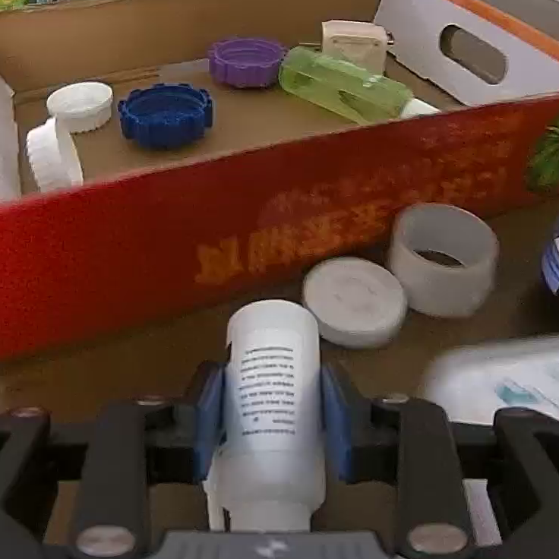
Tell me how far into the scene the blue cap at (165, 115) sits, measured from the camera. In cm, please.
About 30.2 cm
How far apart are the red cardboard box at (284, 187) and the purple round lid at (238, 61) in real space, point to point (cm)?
About 20.0 cm
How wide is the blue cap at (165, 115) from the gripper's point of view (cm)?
About 5.1 cm
